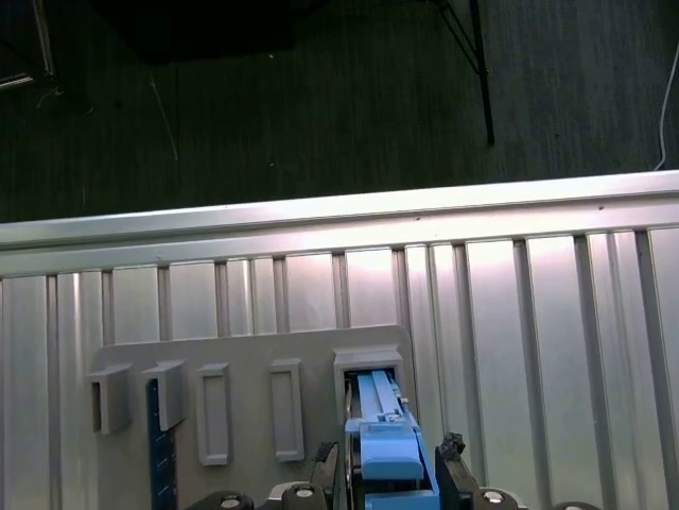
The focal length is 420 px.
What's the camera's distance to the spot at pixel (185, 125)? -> 1116 mm
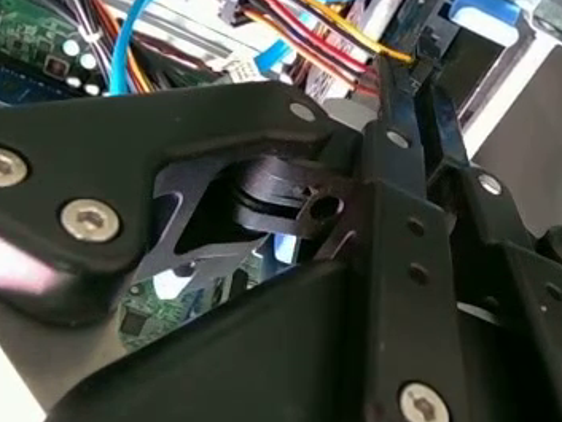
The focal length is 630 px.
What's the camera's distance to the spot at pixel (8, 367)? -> 71 mm
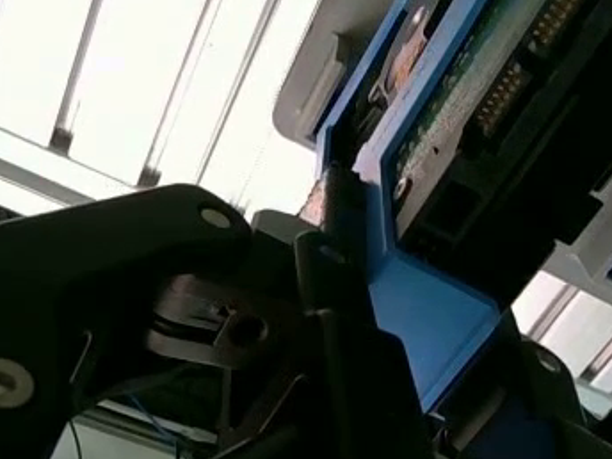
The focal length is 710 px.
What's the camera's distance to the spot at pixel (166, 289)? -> 105 mm
